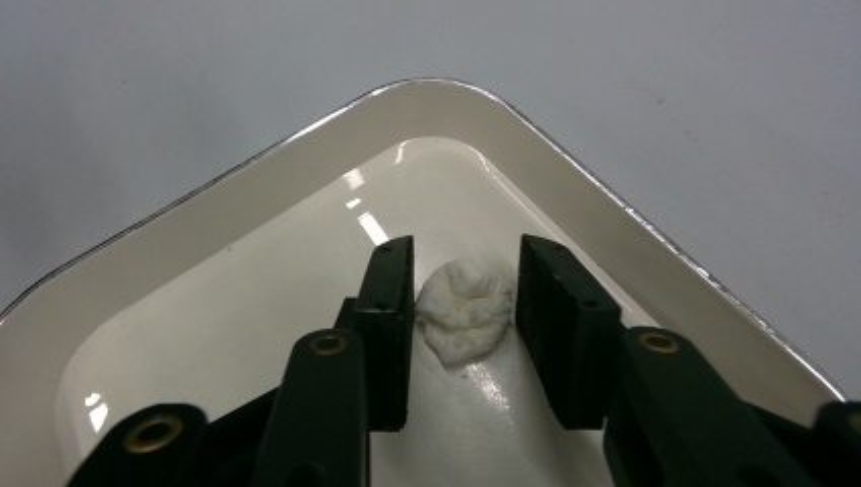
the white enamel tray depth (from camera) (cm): 12.1
